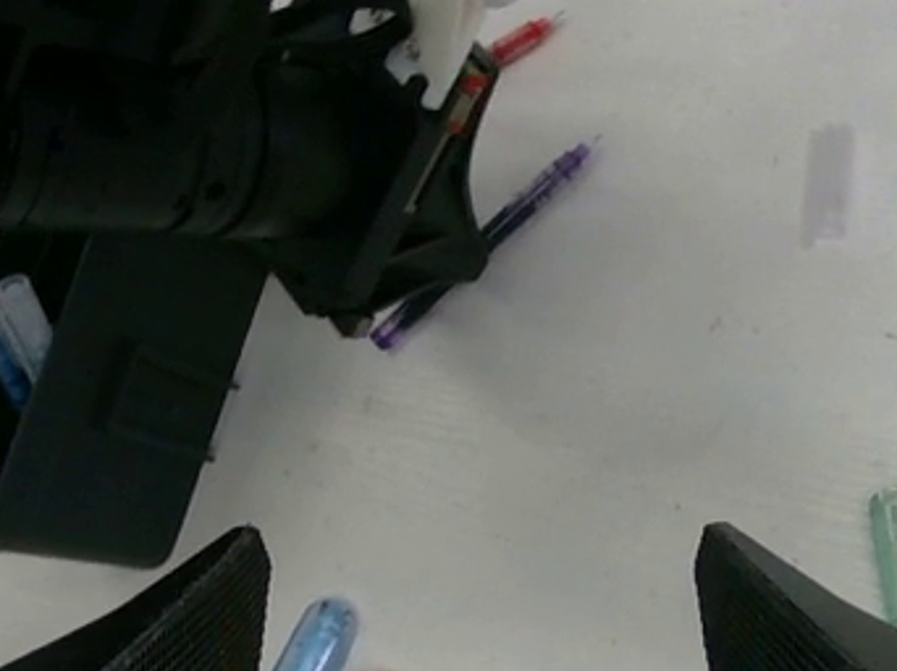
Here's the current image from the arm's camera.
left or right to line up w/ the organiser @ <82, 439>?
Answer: left
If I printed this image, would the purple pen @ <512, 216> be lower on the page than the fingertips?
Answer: no
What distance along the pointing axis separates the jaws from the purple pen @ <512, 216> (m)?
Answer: 0.239
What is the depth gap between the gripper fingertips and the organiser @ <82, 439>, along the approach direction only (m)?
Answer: 0.152
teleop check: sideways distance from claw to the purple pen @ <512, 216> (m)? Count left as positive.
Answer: -0.009
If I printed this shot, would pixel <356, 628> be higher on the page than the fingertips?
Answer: no
